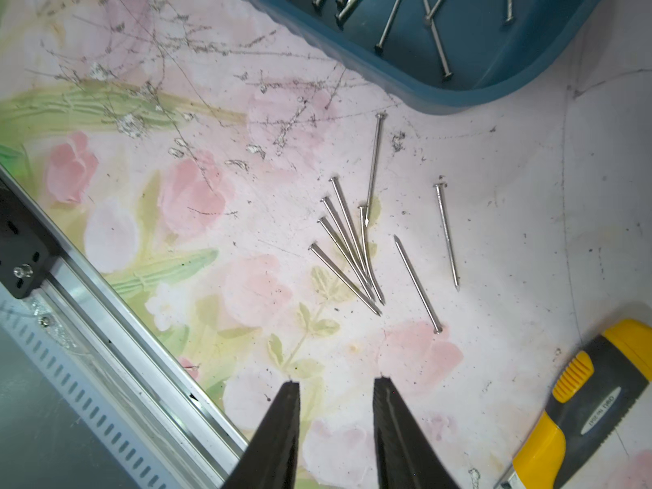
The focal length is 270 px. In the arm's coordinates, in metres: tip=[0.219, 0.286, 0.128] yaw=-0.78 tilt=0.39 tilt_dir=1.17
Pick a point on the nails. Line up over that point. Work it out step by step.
Nails: at (417, 284)
Spot straight below the gripper: (358, 291)
Gap right in the picture ≈ 0.045 m
Gap up in the picture ≈ 0.008 m
Picture right, in the arm's axes = (cos(yaw), sin(yaw)) = (cos(-0.78), sin(-0.78)) = (0.711, -0.703)
Picture up, in the arm's axes = (-sin(yaw), cos(yaw)) = (0.703, 0.711)
Move = gap right * picture right + gap up * picture up = 0.045 * (0.711, -0.703) + 0.008 * (0.703, 0.711) = (0.038, -0.026) m
Target = tip + move = (0.219, 0.286) + (0.038, -0.026) = (0.257, 0.260) m
Length of the move = sqrt(0.038^2 + (-0.026)^2) = 0.046 m
Lined up before moving (within 0.02 m)? 0.046 >= 0.02, so no
